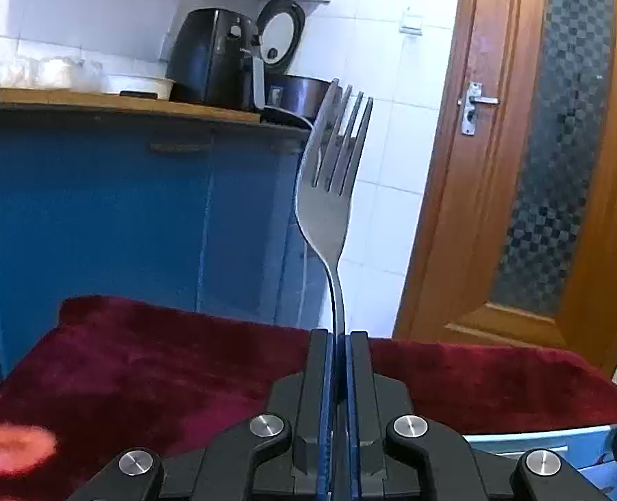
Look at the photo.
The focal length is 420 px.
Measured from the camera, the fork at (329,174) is 131 mm away.
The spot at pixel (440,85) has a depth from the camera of 1299 mm.
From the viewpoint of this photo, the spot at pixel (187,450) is 239 mm away.
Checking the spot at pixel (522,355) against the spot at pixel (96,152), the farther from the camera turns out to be the spot at pixel (96,152).
